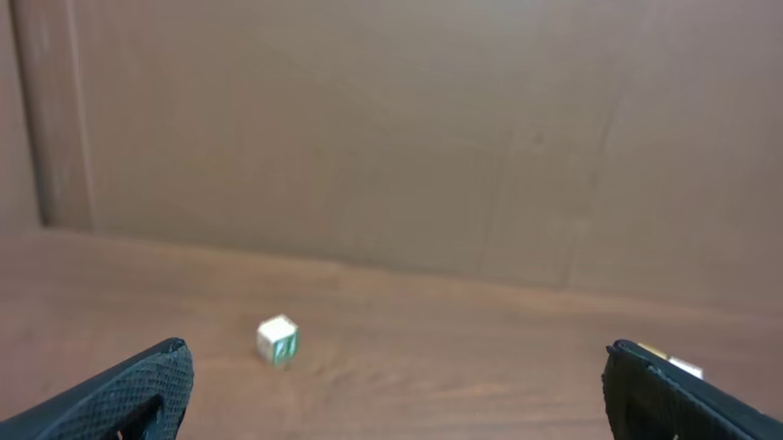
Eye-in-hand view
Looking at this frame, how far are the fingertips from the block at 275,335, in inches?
13.2 in
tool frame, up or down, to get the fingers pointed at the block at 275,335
down
